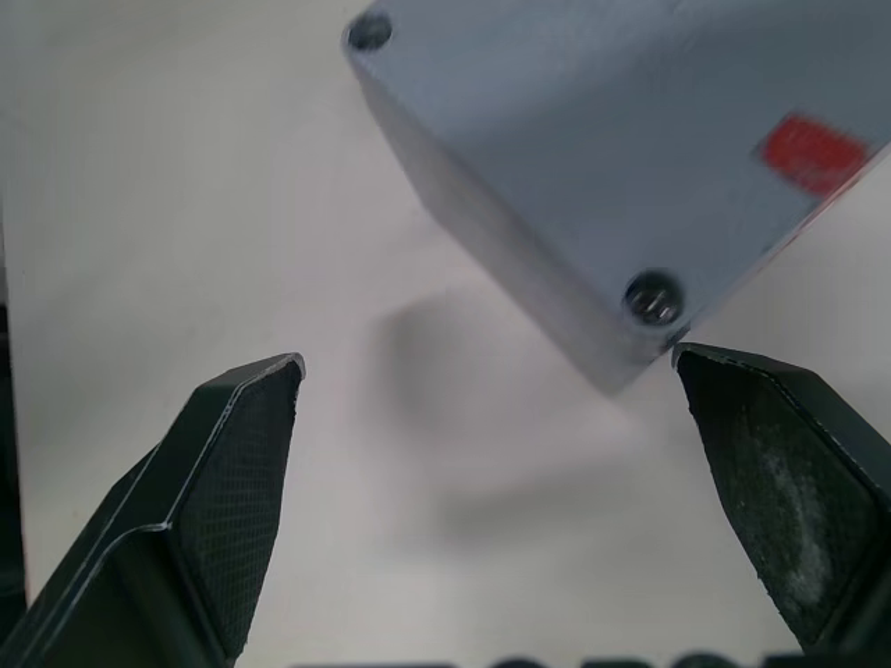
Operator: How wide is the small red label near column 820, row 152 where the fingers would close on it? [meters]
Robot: 0.013 m.
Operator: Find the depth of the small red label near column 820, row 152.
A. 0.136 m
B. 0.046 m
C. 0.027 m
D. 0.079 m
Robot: D. 0.079 m
